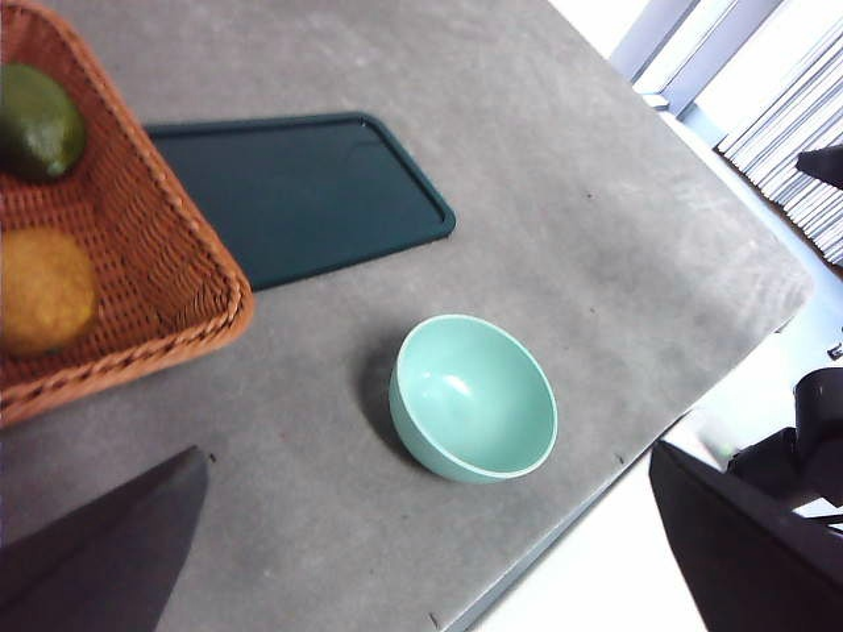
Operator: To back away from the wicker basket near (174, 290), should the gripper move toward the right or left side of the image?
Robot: right
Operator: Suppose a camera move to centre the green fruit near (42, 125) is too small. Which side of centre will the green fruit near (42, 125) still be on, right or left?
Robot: left
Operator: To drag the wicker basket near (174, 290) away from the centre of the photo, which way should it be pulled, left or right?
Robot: left
